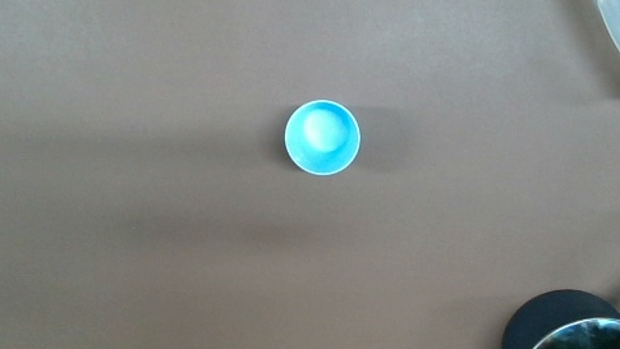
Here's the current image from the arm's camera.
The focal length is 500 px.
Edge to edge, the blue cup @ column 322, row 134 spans 80 mm.
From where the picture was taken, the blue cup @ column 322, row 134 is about 560 mm away.
